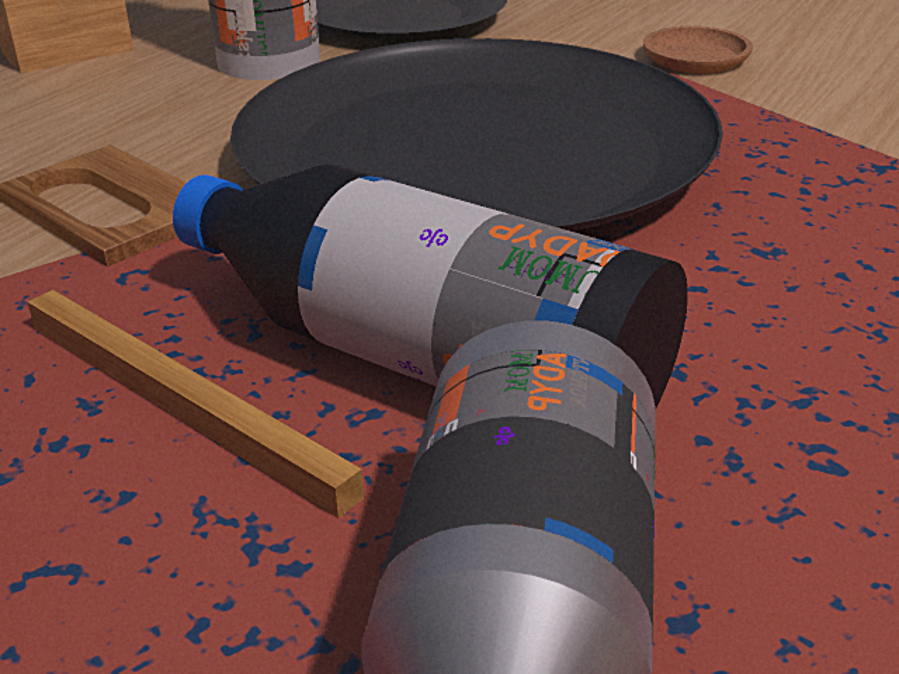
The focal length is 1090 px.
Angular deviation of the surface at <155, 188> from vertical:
90 deg
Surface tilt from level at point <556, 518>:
15 deg
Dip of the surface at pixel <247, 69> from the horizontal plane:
90 deg
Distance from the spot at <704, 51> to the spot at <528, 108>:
151 millimeters
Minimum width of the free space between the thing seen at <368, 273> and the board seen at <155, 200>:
43 millimeters
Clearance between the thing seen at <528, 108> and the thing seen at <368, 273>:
13 millimeters
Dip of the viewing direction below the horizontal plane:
34 deg
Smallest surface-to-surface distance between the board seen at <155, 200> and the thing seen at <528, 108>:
17 millimeters
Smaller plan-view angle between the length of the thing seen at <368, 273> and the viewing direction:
56 deg
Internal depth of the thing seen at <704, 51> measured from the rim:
8 millimeters
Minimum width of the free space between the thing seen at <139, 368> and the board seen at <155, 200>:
40 millimeters
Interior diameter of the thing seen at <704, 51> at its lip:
59 millimeters
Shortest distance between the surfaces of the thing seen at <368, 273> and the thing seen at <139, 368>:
36 millimeters
